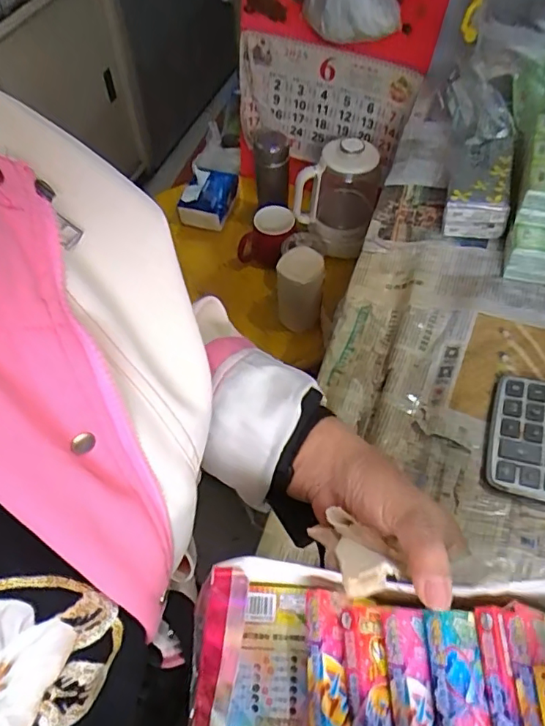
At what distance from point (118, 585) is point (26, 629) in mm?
42

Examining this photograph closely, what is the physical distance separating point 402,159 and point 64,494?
790mm

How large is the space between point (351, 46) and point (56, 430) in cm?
88.8

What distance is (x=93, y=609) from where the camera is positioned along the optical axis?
0.248 meters

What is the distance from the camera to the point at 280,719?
0.266 m

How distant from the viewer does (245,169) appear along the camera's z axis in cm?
122.7

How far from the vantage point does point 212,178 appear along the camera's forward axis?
1.175 metres

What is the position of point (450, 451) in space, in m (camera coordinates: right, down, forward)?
(0.180, 0.089, 0.548)

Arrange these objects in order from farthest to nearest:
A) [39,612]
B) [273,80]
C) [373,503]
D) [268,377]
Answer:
1. [273,80]
2. [268,377]
3. [373,503]
4. [39,612]

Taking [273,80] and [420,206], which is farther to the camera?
[273,80]

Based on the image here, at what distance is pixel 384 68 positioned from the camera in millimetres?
913

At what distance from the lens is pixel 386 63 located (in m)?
0.894

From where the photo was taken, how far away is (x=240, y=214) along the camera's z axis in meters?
1.175

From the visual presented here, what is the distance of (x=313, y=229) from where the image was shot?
1.082 m

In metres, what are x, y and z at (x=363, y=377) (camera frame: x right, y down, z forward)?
(0.106, 0.017, 0.630)

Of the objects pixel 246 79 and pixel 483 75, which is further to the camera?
pixel 246 79

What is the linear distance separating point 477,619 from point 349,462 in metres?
0.107

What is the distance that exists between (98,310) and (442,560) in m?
0.208

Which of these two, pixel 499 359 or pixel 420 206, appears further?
pixel 420 206

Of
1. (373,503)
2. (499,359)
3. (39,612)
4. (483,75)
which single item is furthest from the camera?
(483,75)

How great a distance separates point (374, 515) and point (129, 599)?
138 mm

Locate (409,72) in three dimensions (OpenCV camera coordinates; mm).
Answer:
(239, -508, 944)

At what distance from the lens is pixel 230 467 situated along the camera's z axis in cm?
37.9
